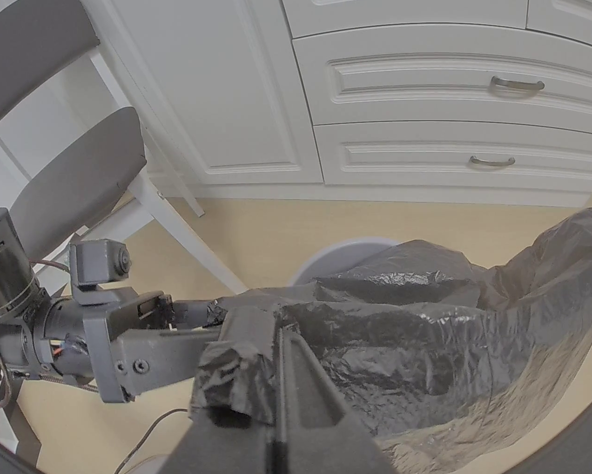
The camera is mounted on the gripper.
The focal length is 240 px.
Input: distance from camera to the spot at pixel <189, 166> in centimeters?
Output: 67.2 centimetres
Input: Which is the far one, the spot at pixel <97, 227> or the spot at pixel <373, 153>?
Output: the spot at pixel <373, 153>
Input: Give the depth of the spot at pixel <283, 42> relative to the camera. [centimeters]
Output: 33.4 centimetres
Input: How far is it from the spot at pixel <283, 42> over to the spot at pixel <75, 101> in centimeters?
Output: 69.0 centimetres
